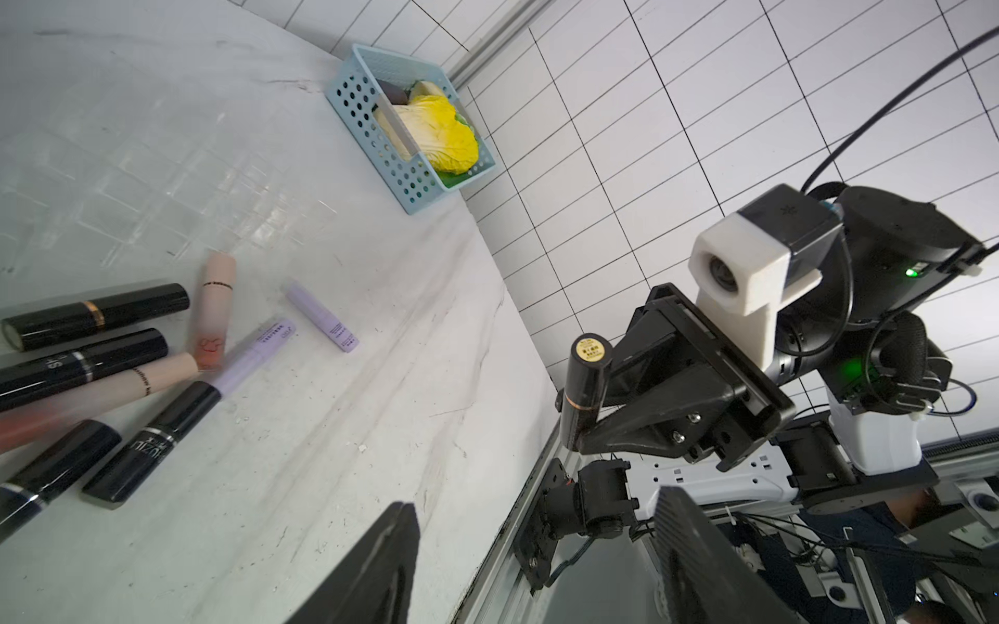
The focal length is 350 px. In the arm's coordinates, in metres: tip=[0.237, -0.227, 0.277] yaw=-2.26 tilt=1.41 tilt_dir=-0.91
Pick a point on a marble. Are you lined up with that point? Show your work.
Marble: pixel (421, 419)
Spot straight below the gripper: (141, 623)
Error right in the image ≈ 0.155 m
Error up in the image ≈ 0.195 m
Image right, in the arm's axes = (cos(yaw), sin(yaw)) = (cos(-2.26), sin(-2.26)) = (-0.636, -0.772)
Image up, in the arm's axes = (-sin(yaw), cos(yaw)) = (0.772, -0.636)
Move = error right × image right + error up × image up = 0.155 × (-0.636, -0.772) + 0.195 × (0.772, -0.636) = (0.052, -0.244) m
New position = tip + move = (0.237, -0.227) + (0.052, -0.244) = (0.289, -0.471) m
Distance to move = √(0.052² + (-0.244)²) = 0.249 m
Lined up (within 0.02 m)? 0.249 ≥ 0.02, so no
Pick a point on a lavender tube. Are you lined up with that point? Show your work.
Lavender tube: pixel (324, 319)
Spot straight below the gripper: (141, 623)
Error right in the image ≈ 0.003 m
Error up in the image ≈ 0.220 m
Image right, in the arm's axes = (cos(yaw), sin(yaw)) = (cos(-2.26), sin(-2.26)) = (-0.636, -0.772)
Image up, in the arm's axes = (-sin(yaw), cos(yaw)) = (0.772, -0.636)
Move = error right × image right + error up × image up = 0.003 × (-0.636, -0.772) + 0.220 × (0.772, -0.636) = (0.168, -0.142) m
New position = tip + move = (0.237, -0.227) + (0.168, -0.142) = (0.405, -0.369) m
Distance to move = √(0.168² + (-0.142)²) = 0.220 m
Lined up (within 0.02 m)? 0.220 ≥ 0.02, so no
